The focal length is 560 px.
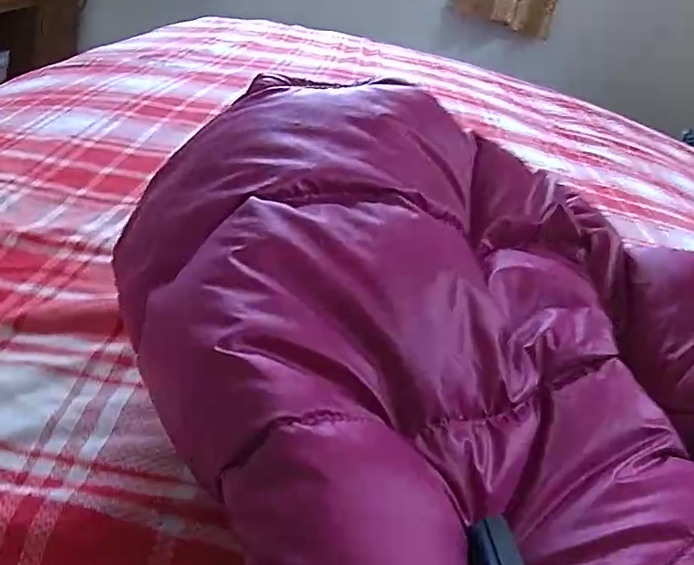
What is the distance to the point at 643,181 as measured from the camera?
2.303 ft

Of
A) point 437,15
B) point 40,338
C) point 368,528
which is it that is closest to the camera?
point 368,528

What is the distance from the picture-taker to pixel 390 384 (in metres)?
0.115

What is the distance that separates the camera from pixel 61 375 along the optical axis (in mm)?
207

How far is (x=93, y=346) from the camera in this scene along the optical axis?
0.226 meters

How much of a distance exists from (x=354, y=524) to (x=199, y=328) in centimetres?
5.2

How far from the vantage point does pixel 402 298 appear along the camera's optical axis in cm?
12.7

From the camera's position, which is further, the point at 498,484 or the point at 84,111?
the point at 84,111

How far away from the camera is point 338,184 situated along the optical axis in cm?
14.7

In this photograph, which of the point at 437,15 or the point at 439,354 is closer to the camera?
the point at 439,354

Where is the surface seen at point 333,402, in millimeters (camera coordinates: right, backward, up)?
(-3, -105, -23)

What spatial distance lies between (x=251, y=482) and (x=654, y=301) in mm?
173

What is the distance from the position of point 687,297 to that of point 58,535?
9.53 inches

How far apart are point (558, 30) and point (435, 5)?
483mm

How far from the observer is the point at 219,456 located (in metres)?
0.102

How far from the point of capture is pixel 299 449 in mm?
95

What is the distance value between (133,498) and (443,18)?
7.213ft

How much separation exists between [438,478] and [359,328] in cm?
3.6

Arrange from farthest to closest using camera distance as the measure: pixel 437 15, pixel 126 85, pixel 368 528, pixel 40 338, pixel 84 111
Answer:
pixel 437 15 → pixel 126 85 → pixel 84 111 → pixel 40 338 → pixel 368 528

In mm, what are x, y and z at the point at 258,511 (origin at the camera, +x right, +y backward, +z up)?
(-16, -93, -40)

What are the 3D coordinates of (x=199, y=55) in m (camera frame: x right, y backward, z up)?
(-0.230, -0.804, 0.361)

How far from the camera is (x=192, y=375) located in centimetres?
11.0

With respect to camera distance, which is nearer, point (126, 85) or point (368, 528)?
point (368, 528)
